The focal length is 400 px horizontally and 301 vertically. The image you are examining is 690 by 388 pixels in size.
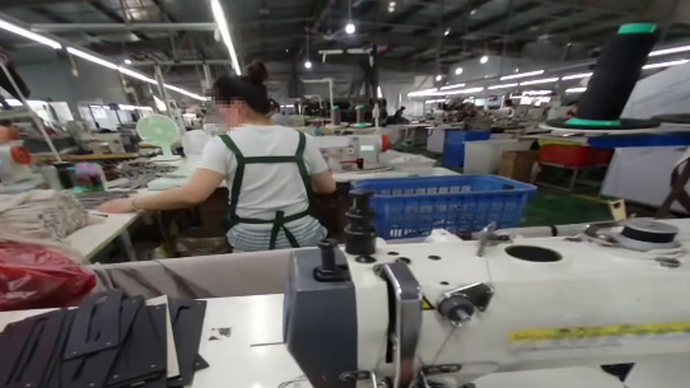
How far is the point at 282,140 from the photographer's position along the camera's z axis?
4.830 feet

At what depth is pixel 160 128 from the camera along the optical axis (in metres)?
3.619

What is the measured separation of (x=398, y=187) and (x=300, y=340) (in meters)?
1.851

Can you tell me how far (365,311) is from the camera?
7.35 inches

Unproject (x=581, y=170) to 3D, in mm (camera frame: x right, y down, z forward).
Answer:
(2859, -345, 5123)

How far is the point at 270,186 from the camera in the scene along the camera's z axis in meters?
1.459

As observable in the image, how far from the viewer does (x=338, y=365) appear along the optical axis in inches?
7.59

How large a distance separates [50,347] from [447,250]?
0.467 m

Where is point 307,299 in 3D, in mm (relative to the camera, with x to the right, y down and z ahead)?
(-19, 69, 188)

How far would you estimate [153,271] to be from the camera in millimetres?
878

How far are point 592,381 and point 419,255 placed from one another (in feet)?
1.032

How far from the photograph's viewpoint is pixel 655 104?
0.639 m

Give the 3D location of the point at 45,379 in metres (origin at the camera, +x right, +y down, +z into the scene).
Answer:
(-0.297, 0.238, 0.339)

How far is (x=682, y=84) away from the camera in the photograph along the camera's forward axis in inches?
25.16

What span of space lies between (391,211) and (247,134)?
0.640m

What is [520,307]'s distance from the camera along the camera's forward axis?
7.68 inches
